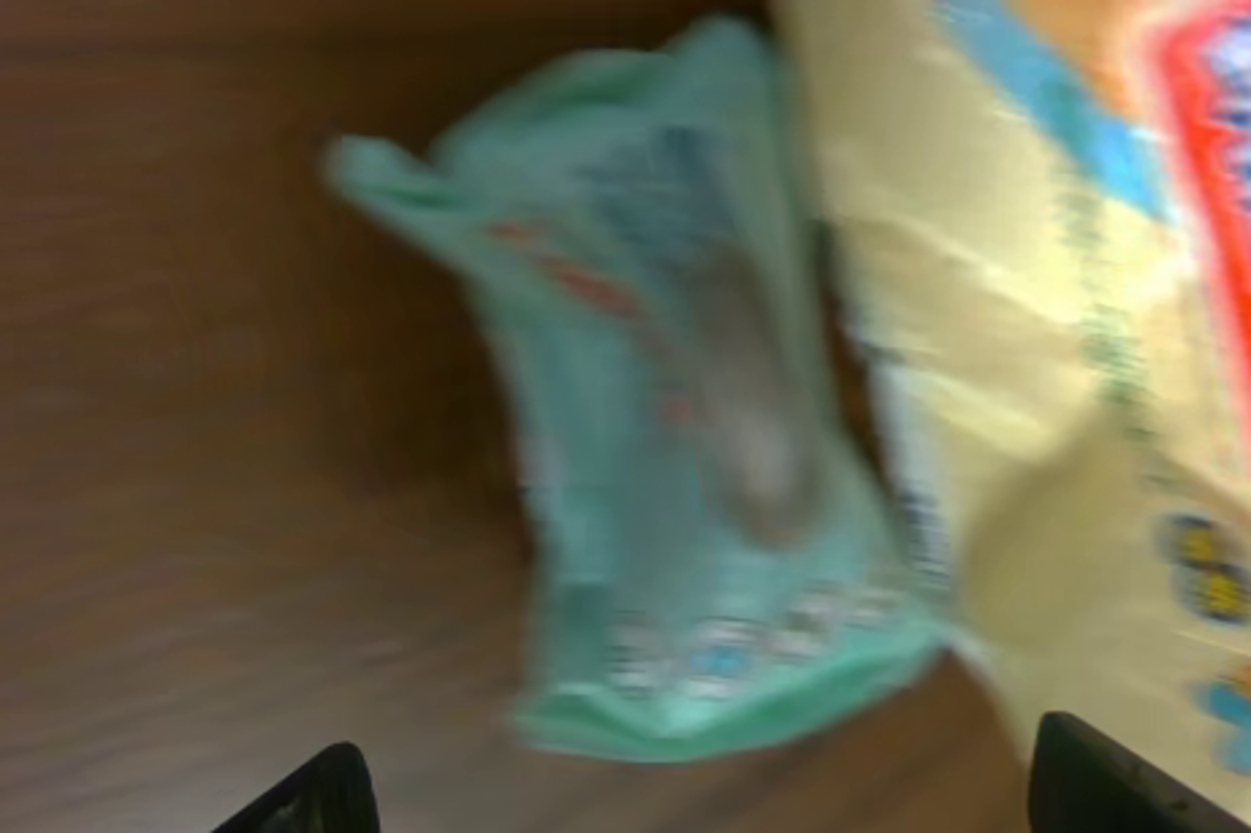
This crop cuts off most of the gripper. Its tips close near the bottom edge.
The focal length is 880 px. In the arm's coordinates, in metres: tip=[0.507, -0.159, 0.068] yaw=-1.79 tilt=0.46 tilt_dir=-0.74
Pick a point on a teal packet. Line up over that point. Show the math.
Teal packet: pixel (734, 609)
Going straight down, the gripper lands at: (610, 692)
Error right in the picture ~ 0.019 m
Error up in the picture ~ 0.013 m
Picture right, in the arm's axes = (cos(yaw), sin(yaw)) = (cos(-1.79), sin(-1.79)) = (-0.217, -0.976)
Picture up, in the arm's axes = (-sin(yaw), cos(yaw)) = (0.976, -0.217)
Move = error right * picture right + error up * picture up = 0.019 * (-0.217, -0.976) + 0.013 * (0.976, -0.217) = (0.009, -0.021) m
Target = tip + move = (0.507, -0.159) + (0.009, -0.021) = (0.516, -0.180) m
Distance to move = sqrt(0.009**2 + (-0.021)**2) = 0.023 m
Lined up before the move (within 0.02 m)? 0.023 >= 0.02, so no
